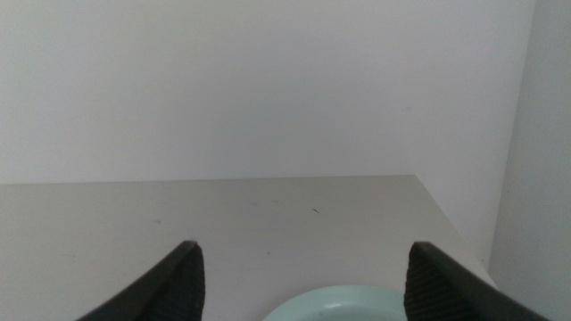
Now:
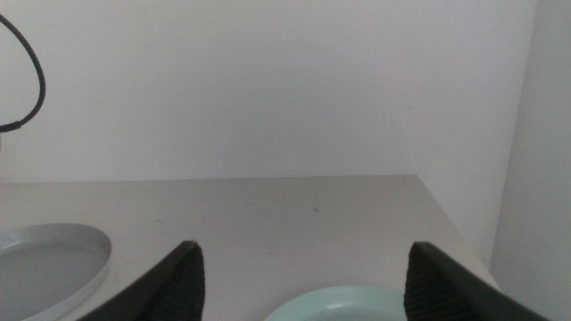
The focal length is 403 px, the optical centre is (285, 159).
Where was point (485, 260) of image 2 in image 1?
[484, 260]
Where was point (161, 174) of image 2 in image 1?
[160, 174]
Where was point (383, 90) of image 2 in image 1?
[381, 90]
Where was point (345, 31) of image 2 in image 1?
[344, 31]
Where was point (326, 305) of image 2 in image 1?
[326, 305]
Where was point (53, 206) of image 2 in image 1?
[52, 206]
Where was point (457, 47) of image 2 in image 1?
[455, 47]
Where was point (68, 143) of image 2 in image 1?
[66, 143]
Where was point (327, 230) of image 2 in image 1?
[326, 230]
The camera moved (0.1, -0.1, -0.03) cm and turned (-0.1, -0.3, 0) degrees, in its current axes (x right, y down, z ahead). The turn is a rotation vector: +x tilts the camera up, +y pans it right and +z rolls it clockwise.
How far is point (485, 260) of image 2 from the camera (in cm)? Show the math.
Match in image 1: (484, 260)
Lens distortion: small
Corrected for the turn = (484, 260) rotated by (0.1, 0.3, 0) degrees = (487, 260)
Parallax in x = 487 - 485 = 2 px, too small to triangulate
Estimated depth ~ 72.7 cm
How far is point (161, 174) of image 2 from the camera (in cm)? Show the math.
Match in image 1: (160, 174)
Lens distortion: small
Corrected for the turn = (160, 174) rotated by (0.1, 0.3, 0) degrees = (162, 173)
Parallax in x = 162 - 161 = 1 px, too small to triangulate
Estimated depth ~ 67.9 cm
